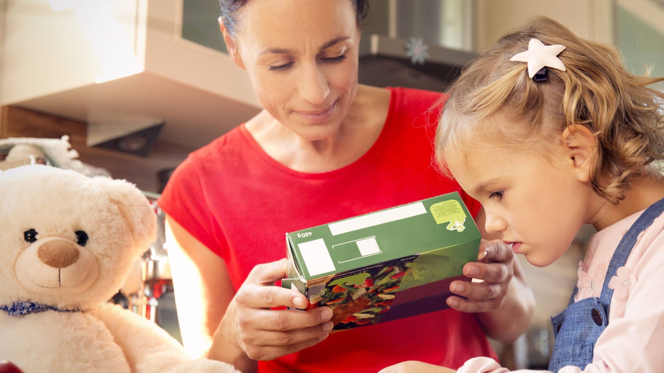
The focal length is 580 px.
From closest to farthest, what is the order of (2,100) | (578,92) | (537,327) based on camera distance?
(578,92) → (2,100) → (537,327)

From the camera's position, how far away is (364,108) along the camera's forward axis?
1.02 m

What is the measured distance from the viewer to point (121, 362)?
2.29ft

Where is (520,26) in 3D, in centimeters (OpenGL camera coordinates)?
(25, 21, -76)

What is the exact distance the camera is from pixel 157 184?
4.67 ft

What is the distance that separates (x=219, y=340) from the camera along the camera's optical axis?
809 millimetres

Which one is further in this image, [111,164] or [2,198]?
[111,164]

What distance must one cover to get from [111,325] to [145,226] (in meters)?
0.13

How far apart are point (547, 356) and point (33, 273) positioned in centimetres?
212

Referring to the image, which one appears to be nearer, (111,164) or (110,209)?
(110,209)

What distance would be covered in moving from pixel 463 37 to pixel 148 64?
119cm

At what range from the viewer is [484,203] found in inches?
27.6

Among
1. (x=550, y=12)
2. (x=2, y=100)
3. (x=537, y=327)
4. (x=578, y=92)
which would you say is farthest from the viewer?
(x=537, y=327)

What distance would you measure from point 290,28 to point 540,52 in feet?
1.05

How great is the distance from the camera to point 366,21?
1019 millimetres

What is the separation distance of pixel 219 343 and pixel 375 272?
12.8 inches

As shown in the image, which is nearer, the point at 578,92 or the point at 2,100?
the point at 578,92

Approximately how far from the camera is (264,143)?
3.31 feet

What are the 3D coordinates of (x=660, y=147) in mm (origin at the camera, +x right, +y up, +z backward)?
(379, 45, -673)

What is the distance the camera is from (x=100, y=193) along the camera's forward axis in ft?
2.35

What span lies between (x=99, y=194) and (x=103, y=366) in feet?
0.67

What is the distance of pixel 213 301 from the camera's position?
0.94 m

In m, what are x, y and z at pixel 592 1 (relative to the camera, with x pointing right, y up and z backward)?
(0.64, 0.46, -1.44)
